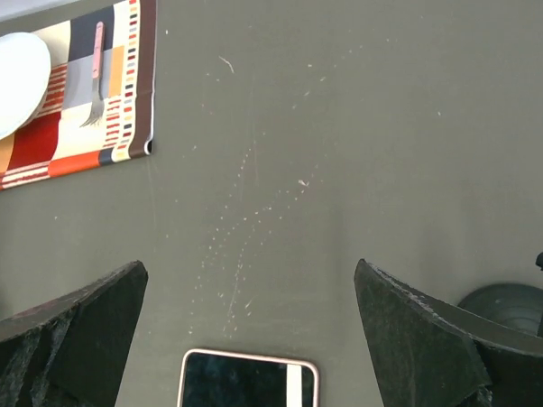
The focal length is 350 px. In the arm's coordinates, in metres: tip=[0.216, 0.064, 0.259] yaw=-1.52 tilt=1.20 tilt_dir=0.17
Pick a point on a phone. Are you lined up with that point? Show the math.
Phone: at (232, 392)
Where the gripper would land if lowered straight down: (323, 307)
Gap right in the image ≈ -0.099 m
Gap up in the image ≈ -0.086 m
Image right, in the arm's axes = (cos(yaw), sin(yaw)) = (cos(-1.52), sin(-1.52)) = (0.051, -0.999)
Image up, in the arm's axes = (-sin(yaw), cos(yaw)) = (0.999, 0.051)
Move = gap right × image right + gap up × image up = -0.099 × (0.051, -0.999) + (-0.086) × (0.999, 0.051) = (-0.091, 0.095) m
Goal = tip + move = (0.216, 0.064) + (-0.091, 0.095) = (0.125, 0.159) m
Distance to move = √((-0.091)² + 0.095²) = 0.132 m
Lined up (within 0.02 m)? 0.132 ≥ 0.02, so no
